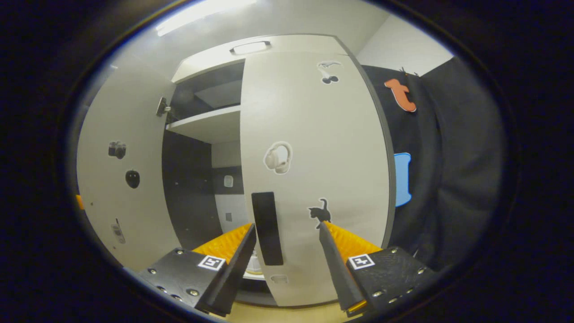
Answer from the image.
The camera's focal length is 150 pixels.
The shelf @ [206, 123] vs the point at [330, 77]: is the first one nearer the camera? Return JSON.
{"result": false}
Not the pixel distance, the real one: how far is the shelf @ [206, 123] from the point at [271, 170] (millimeters)? Return JSON.
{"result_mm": 241}
Compare the depth of the point at [225, 218] and the point at [352, 131]. Which is farther? Return JSON.
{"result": "point at [225, 218]"}
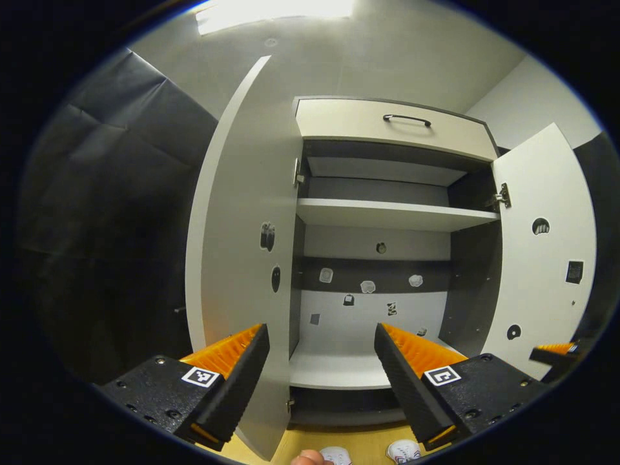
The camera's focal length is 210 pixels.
The point at [256, 132] vs the point at [478, 181]: is the first one nearer the camera? Return JSON.
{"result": true}
Not the pixel distance, the real one: how far is the point at [268, 103] from the point at [174, 340] (millimeters)? Return JSON.
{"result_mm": 736}
Compare the depth of the point at [275, 276] and the open shoe cabinet @ [386, 213]. Which is farther? Return JSON.
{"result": "open shoe cabinet @ [386, 213]"}
